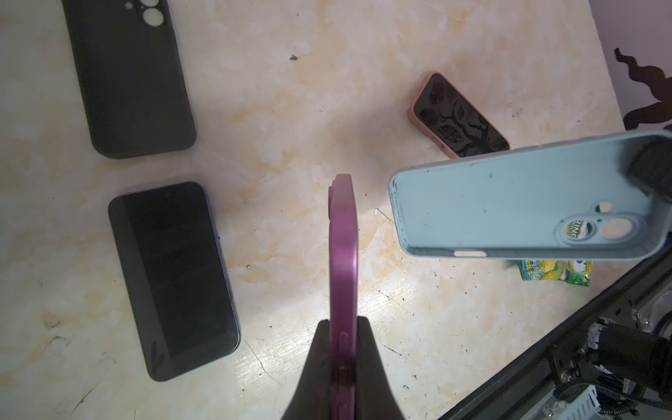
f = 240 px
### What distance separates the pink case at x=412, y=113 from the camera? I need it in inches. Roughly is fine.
roughly 11 in

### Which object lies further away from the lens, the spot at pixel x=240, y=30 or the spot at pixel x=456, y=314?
the spot at pixel x=456, y=314

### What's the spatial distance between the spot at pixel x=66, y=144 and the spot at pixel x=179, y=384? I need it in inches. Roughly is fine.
roughly 8 in

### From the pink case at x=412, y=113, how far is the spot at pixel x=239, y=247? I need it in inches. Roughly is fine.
roughly 9 in

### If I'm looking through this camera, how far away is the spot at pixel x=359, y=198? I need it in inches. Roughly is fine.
roughly 10 in

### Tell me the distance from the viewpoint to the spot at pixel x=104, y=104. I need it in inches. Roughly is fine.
roughly 8 in

